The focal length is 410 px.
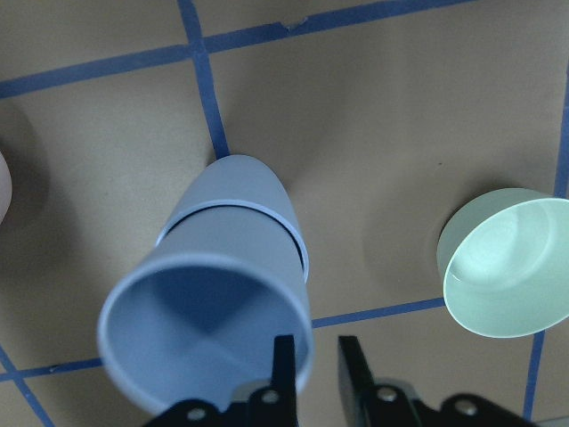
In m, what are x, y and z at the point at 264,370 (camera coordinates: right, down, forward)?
(-0.010, 0.073, 0.194)

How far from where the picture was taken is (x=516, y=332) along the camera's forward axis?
1.040ft

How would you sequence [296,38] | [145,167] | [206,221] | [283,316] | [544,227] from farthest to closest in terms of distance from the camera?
[544,227]
[145,167]
[296,38]
[283,316]
[206,221]

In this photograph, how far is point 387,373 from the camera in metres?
0.393

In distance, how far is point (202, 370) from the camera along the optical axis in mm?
187

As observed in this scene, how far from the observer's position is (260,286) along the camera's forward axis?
0.714 feet

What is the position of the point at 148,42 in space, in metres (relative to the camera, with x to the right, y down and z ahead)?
(-0.083, -0.105, 0.254)

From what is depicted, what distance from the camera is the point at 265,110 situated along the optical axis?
10.86 inches

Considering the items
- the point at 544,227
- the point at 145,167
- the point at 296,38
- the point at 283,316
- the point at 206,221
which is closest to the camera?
the point at 206,221

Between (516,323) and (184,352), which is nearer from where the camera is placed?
(184,352)

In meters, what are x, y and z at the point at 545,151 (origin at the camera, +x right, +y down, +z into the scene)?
(0.188, -0.045, 0.297)

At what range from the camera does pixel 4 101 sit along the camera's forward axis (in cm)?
26.5

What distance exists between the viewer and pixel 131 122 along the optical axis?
0.903 feet

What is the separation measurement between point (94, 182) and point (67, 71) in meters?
0.075

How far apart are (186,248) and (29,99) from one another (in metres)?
0.184

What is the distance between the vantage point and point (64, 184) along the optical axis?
292 mm

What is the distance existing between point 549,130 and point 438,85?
91 mm

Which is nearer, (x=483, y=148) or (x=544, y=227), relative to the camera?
(x=483, y=148)

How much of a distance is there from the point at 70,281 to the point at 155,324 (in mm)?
178

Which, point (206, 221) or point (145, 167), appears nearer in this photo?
point (206, 221)

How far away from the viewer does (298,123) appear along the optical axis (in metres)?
0.280

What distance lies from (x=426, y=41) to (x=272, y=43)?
9.6 cm

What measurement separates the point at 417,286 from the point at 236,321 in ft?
0.639
